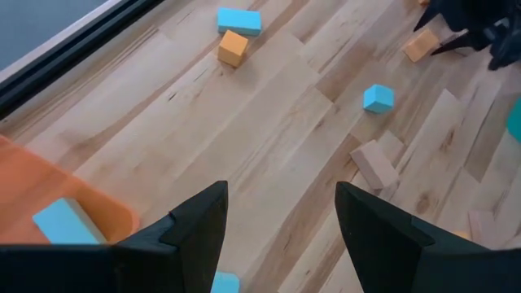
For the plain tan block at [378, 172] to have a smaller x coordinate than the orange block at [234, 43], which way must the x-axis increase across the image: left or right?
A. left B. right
A
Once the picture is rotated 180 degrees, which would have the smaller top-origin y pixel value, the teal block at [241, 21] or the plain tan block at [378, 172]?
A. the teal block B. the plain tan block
B
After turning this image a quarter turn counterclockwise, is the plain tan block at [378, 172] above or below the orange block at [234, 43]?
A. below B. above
B
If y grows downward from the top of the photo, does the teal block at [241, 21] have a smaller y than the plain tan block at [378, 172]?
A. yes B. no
A
